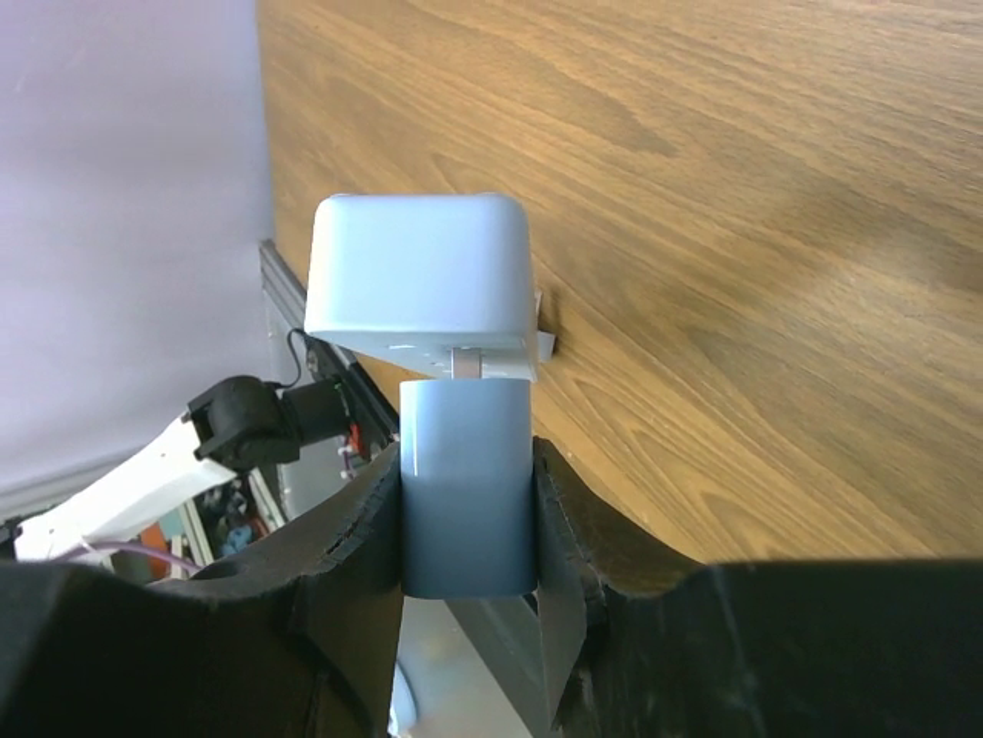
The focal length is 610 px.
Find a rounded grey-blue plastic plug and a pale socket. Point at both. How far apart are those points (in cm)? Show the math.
Rounded grey-blue plastic plug: pixel (466, 508), depth: about 11.7 cm
Pale socket: pixel (418, 279), depth: about 11.2 cm
Offset in the image plane: about 4.4 cm
Depth offset = 11.7 - 11.2 = 0.5 cm
Straight-line distance = sqrt(offset in the image plane^2 + depth offset^2) = sqrt(4.4^2 + 0.5^2) = 4.4 cm
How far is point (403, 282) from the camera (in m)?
0.112
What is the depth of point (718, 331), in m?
0.244
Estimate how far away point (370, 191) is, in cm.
48.1
